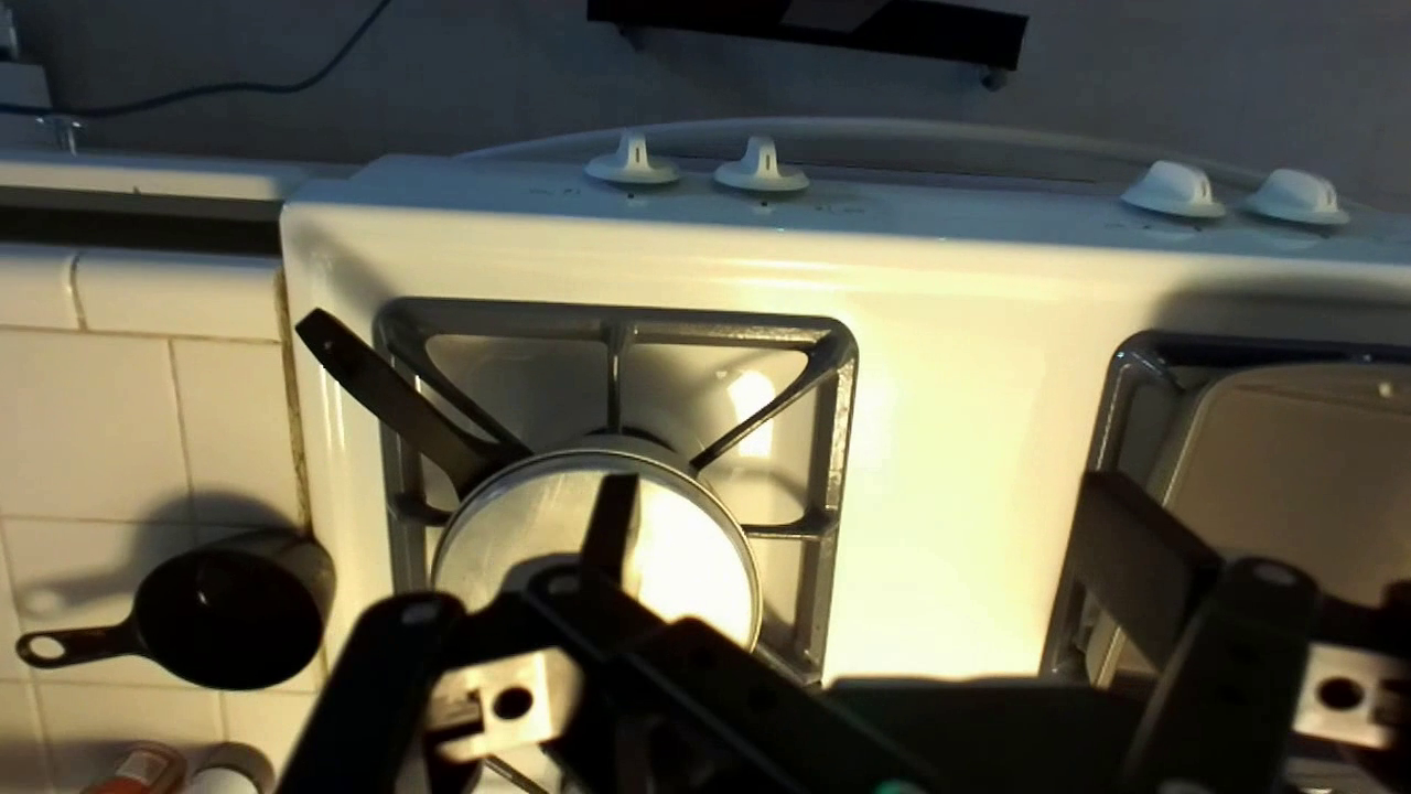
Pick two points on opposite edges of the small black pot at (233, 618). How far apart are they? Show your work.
Real span: about 17.2 cm
Opposite edges: (46, 669), (333, 588)
Span in the image = sqrt((333 - 46)^2 + (669 - 588)^2) = 298 px
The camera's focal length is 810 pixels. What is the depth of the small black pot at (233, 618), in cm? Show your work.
Depth = focal length * real span / span in the image = 810 * 17.2 / 298 = 46.8 cm
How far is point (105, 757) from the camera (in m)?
0.514
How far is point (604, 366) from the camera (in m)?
0.466
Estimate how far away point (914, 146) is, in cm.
56.6
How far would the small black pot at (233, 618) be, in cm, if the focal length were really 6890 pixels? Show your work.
Depth = focal length * real span / span in the image = 6890 * 17.2 / 298 = 397.7 cm
